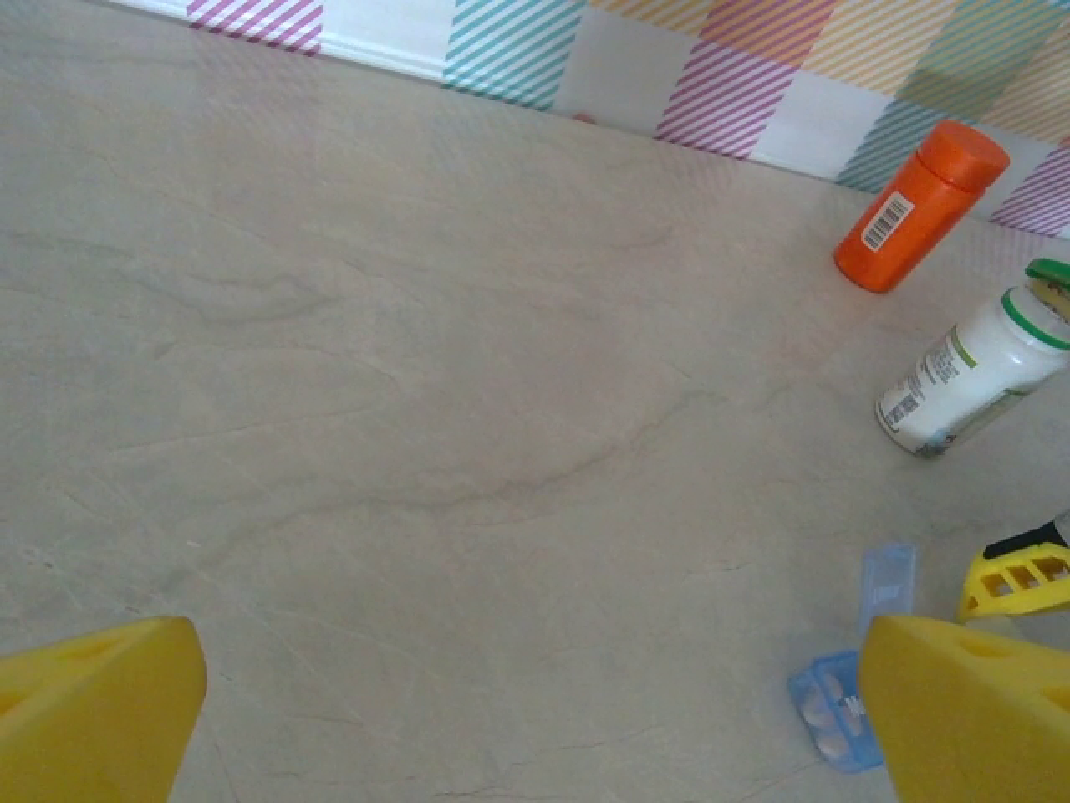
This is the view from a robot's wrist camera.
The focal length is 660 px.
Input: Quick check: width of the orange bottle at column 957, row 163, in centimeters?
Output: 4.9
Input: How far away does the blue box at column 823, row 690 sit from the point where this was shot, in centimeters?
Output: 24.9
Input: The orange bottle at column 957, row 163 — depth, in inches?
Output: 15.9
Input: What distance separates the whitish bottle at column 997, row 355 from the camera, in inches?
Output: 12.8
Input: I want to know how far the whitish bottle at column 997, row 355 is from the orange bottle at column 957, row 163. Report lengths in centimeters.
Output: 15.1
